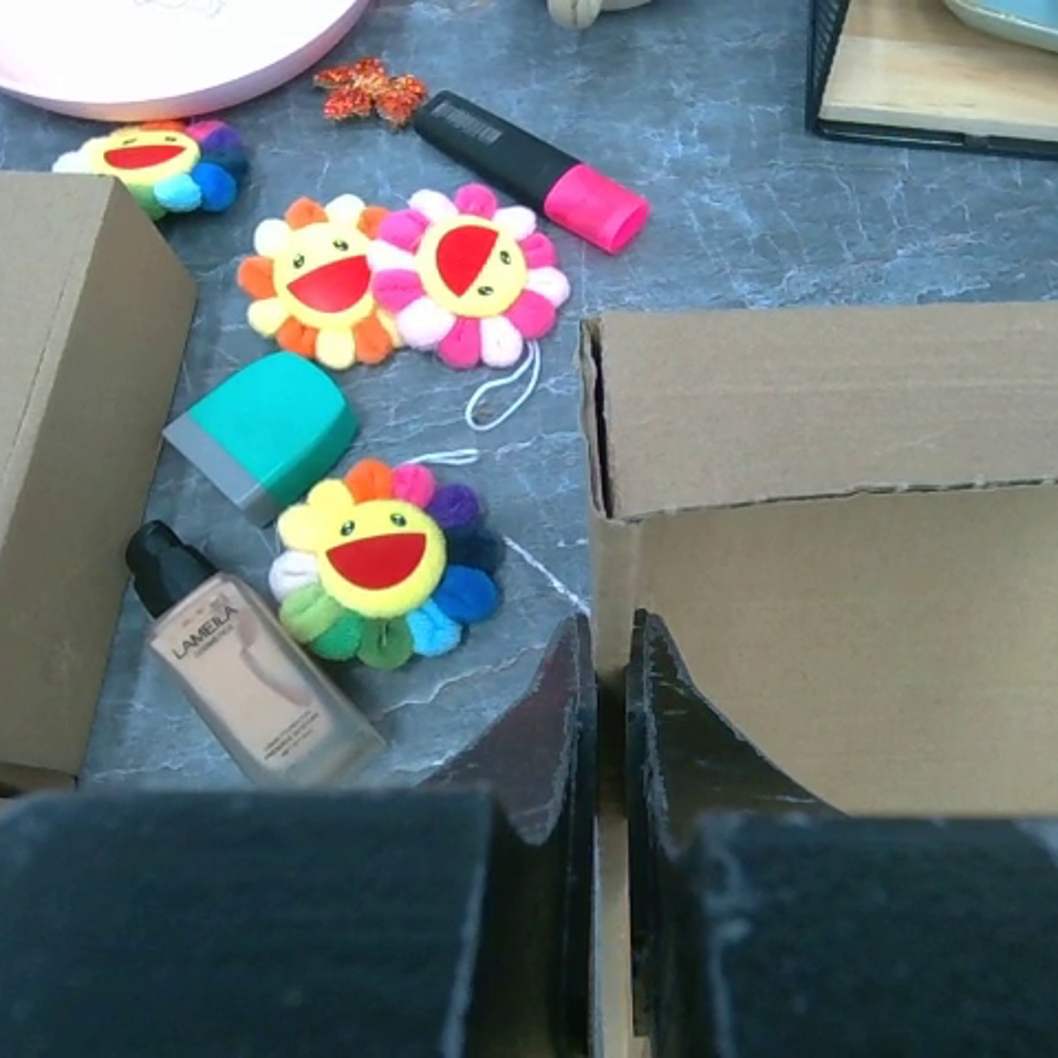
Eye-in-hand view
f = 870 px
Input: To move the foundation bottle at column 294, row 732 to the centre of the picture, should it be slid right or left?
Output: right
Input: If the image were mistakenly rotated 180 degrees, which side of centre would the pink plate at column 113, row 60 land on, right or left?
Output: right
